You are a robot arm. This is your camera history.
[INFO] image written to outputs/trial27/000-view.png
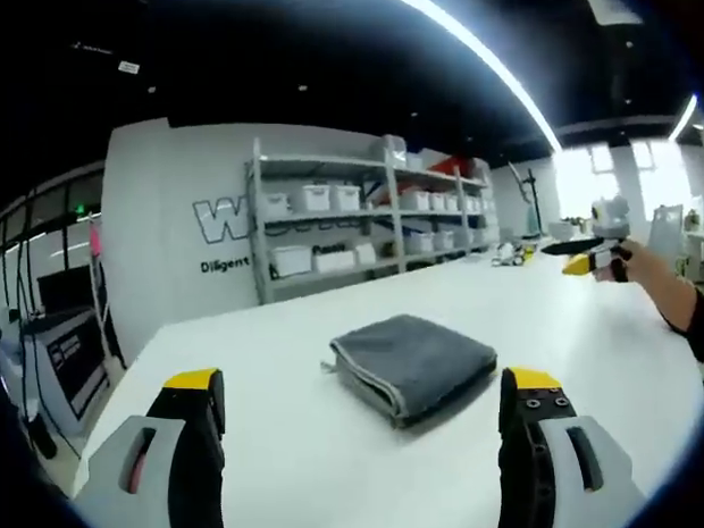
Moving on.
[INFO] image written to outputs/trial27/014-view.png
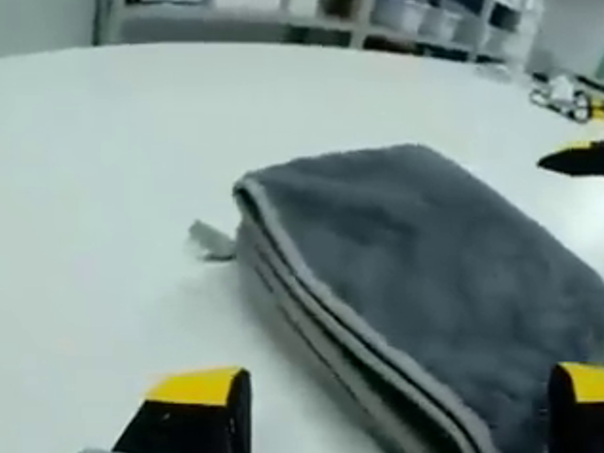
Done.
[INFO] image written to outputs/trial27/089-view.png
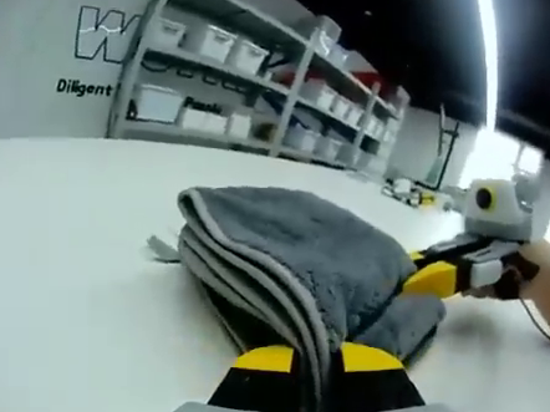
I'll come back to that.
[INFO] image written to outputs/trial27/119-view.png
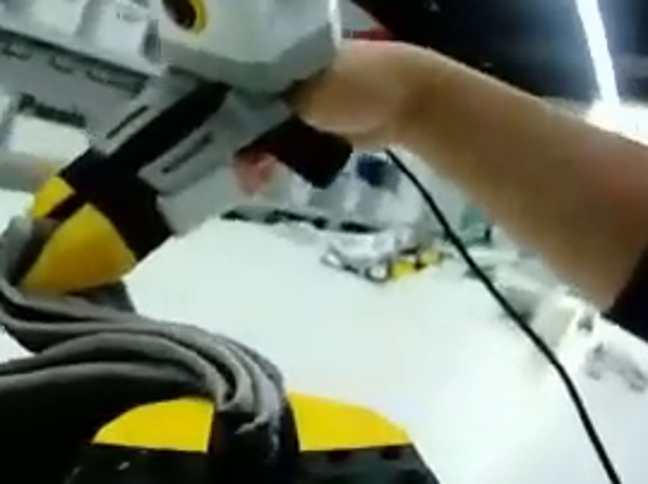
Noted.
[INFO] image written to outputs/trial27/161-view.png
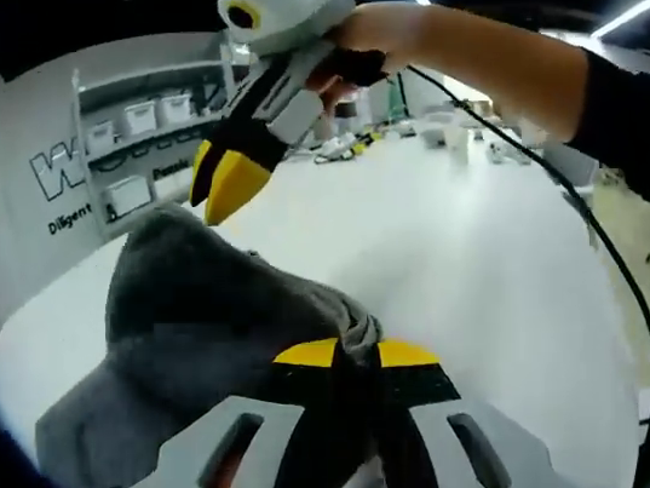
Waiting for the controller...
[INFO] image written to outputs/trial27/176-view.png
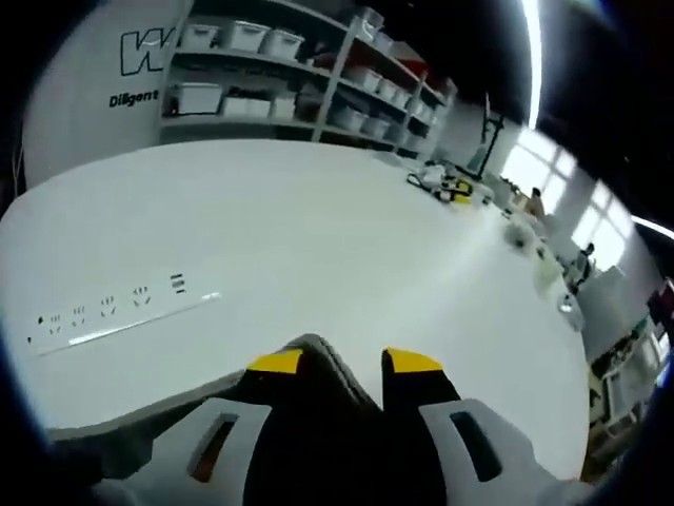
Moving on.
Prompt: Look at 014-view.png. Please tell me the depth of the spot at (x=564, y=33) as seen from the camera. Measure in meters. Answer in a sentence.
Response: By my estimate, the spot at (x=564, y=33) is 4.19 metres from the camera.

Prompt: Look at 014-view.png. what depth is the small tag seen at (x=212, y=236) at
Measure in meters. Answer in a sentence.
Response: Seen from the camera, the small tag seen at (x=212, y=236) lies at a depth of 0.25 metres.

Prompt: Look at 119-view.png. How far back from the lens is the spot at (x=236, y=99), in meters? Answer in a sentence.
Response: The range from the camera to the spot at (x=236, y=99) is 0.22 metres.

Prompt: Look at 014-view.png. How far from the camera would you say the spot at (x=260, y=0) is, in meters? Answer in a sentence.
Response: Looking through the camera, the spot at (x=260, y=0) is about 2.11 metres away.

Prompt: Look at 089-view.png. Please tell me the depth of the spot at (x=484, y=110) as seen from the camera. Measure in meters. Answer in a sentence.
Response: By my estimate, the spot at (x=484, y=110) is 3.69 metres from the camera.

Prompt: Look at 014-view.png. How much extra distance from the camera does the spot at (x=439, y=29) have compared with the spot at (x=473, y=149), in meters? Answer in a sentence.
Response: The depth of the spot at (x=439, y=29) minus the depth of the spot at (x=473, y=149) comes out to 2.43 metres.

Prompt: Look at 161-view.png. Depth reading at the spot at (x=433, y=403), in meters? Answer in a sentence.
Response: By my estimate, the spot at (x=433, y=403) is 0.06 metres from the camera.

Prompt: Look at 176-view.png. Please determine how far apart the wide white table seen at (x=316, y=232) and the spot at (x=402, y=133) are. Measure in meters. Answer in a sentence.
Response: Measured point to point, the wide white table seen at (x=316, y=232) and the spot at (x=402, y=133) are 3.15 metres apart.

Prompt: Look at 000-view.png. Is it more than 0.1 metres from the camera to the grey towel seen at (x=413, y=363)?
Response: yes

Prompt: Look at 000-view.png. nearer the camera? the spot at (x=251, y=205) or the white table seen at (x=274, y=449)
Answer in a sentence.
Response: Comparing how far the spot at (x=251, y=205) and the white table seen at (x=274, y=449) are from the camera, the nearer is the white table seen at (x=274, y=449).

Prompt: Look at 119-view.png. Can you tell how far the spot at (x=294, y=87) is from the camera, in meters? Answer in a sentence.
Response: Along the camera's viewing axis, the spot at (x=294, y=87) is 0.23 metres out.

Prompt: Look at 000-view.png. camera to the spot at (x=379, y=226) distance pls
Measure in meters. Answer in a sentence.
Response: From where the picture was taken, the spot at (x=379, y=226) is about 3.35 metres away.

